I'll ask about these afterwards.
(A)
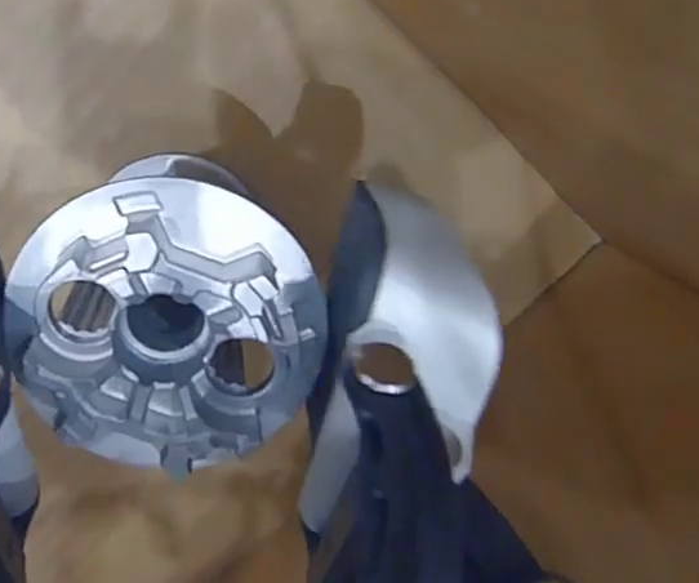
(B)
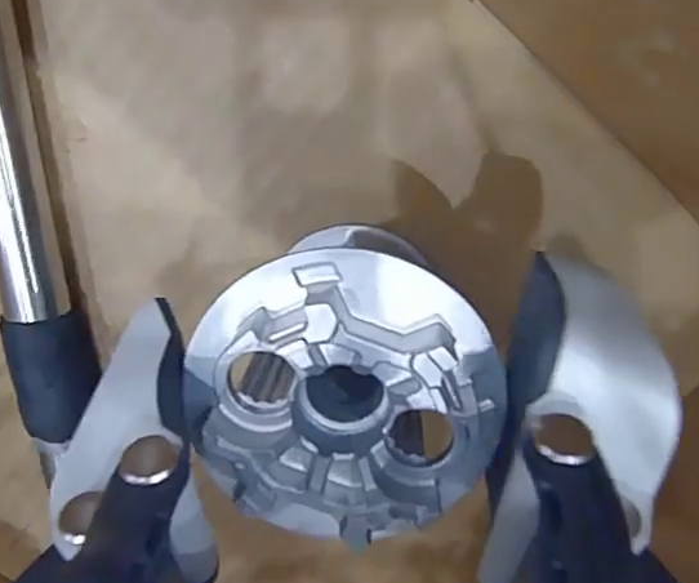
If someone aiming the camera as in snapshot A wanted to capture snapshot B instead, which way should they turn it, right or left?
left
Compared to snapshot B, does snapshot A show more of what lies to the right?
yes
